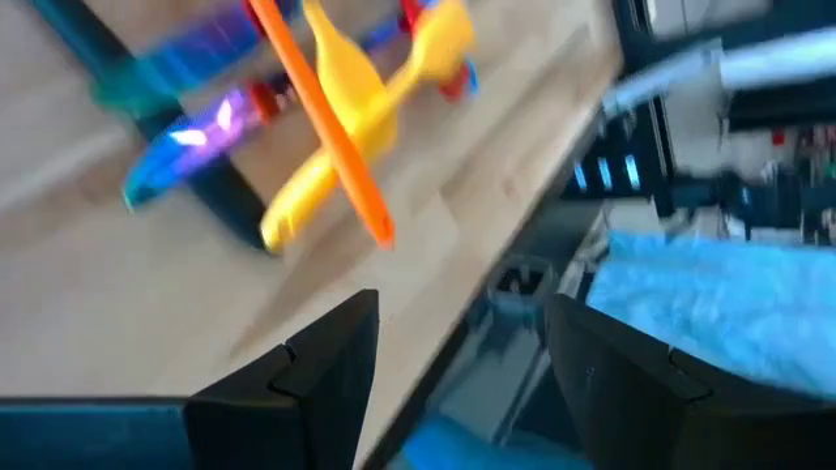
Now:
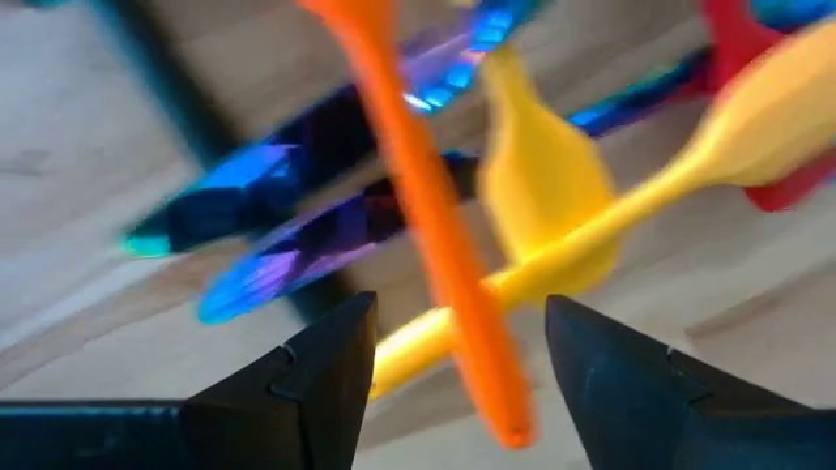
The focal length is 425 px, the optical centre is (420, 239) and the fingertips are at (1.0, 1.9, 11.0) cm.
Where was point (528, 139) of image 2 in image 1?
[335, 49]
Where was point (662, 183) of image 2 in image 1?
[406, 75]
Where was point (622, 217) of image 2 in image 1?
[393, 94]
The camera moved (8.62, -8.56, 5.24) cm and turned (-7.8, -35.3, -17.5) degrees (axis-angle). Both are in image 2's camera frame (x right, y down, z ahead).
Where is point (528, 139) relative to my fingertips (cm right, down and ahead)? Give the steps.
In image 1: (335, 49)
Lens distortion: small
With the camera's turn undone = (335, 49) rotated by (7.8, 35.3, 17.5) degrees = (699, -31)
Shift in x = 699 - 528 = 171 px
Pixels from centre = 699 - 420 = 279 px
Depth = (focal length × move right - pixels from centre × move ahead) / shift = (425 × 8.62 - 279 × 5.24) / 171 = (3663.5 - 1461.96) / 171 = 2201.54 / 171 = 12.9 cm
Right of the camera = (x - centre x) × depth / focal length = (528 - 420) × 12.9 / 425 = 3.3 cm
Down from the camera = (y - centre y) × depth / focal length = (139 - 239) × 12.9 / 425 = -3.0 cm
From the fingertips = (right, down, depth) - fingertips = (3.3, -3.0, 12.9) - (1.0, 1.9, 11.0) = (2.3, -4.9, 1.9) cm
Between the fingers? no
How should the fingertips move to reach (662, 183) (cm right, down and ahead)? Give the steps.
In image 1: (406, 75)
Lens distortion: small
With the camera's turn undone = (406, 75) rotated by (7.8, 35.3, 17.5) degrees = (794, 4)
Shift in y = 4 - 183 = -179 px
Pixels from centre = 4 - 239 = -235 px
Depth = (focal length × move down - pixels from centre × move ahead) / shift = (425 × (-8.56) - (-235) × 5.24) / (-179) = (-3638 - (-1231.4)) / (-179) = -2406.6 / (-179) = 13.4 cm
Right of the camera = (x - centre x) × depth / focal length = (662 - 420) × 13.4 / 425 = 7.6 cm
Down from the camera = (y - centre y) × depth / focal length = (183 - 239) × 13.4 / 425 = -1.8 cm
From the fingertips = (right, down, depth) - fingertips = (7.6, -1.8, 13.4) - (1.0, 1.9, 11.0) = (6.6, -3.7, 2.4) cm
Between the fingers? no
